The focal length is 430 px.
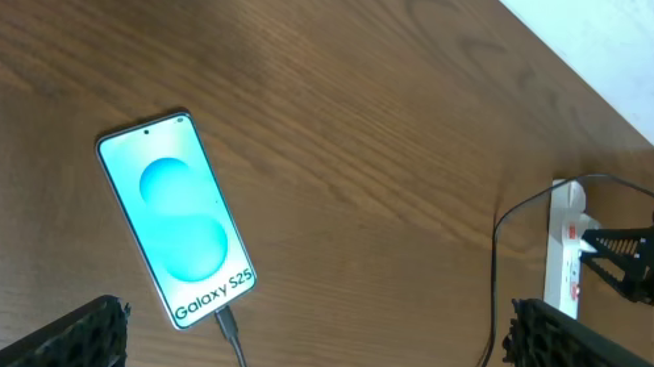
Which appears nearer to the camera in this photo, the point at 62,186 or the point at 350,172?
the point at 62,186

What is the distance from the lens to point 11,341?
0.249 m

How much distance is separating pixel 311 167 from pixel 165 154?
0.438ft

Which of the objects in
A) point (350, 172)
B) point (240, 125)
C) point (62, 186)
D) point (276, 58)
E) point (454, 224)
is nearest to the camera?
point (62, 186)

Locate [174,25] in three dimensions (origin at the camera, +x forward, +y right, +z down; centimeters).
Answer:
(31.7, -11.6, -12.0)

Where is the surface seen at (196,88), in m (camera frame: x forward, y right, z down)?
(0.326, -0.101, -0.073)

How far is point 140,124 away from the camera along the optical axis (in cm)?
29.9

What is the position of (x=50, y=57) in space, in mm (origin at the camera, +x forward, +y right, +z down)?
(267, -178, -81)

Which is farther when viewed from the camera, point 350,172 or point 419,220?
point 419,220

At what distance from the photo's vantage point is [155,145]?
0.296 metres

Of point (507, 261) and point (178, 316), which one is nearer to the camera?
point (178, 316)

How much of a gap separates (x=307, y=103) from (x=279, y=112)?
1.24 inches

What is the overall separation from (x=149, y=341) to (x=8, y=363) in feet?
0.860

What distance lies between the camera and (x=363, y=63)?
43.3 centimetres

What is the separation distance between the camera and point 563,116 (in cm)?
69.9

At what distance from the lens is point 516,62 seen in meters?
0.618

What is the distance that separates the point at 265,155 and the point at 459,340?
32.5 cm

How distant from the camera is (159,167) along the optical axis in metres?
0.297

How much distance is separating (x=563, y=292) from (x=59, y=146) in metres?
0.637

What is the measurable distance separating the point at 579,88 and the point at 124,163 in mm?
753

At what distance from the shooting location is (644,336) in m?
0.854

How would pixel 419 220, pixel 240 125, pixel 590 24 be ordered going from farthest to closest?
pixel 590 24 → pixel 419 220 → pixel 240 125

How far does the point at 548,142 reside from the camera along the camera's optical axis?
2.174 ft
